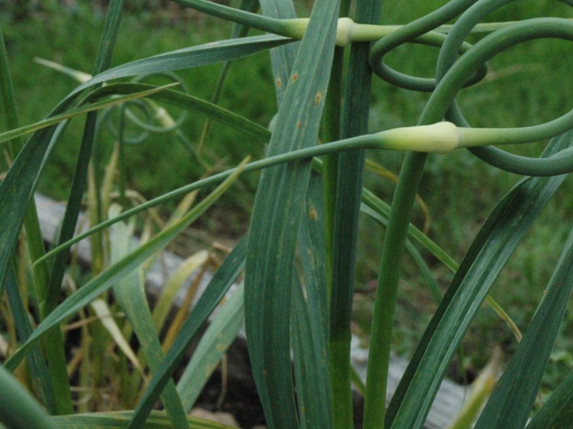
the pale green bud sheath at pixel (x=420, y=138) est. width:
12mm
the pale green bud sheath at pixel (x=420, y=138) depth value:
566mm
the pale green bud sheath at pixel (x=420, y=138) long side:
38mm
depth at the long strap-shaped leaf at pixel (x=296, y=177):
578mm
